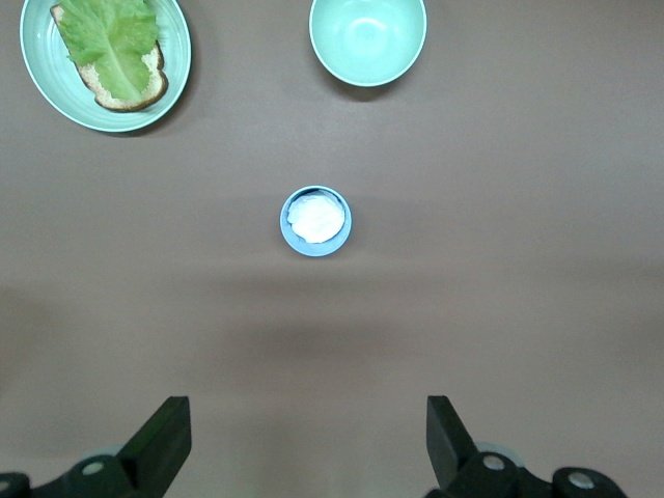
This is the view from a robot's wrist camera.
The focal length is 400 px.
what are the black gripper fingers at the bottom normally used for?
Grasping and holding objects
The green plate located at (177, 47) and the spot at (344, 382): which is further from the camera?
The spot at (344, 382)
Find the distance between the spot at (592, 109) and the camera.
Approximately 0.535 m
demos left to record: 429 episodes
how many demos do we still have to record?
429 episodes
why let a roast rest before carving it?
Resting helps the meat keep its juices when you cut it.
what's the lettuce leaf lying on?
A slice of bread
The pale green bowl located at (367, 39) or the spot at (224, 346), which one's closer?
The pale green bowl located at (367, 39)
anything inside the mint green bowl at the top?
No, it's empty
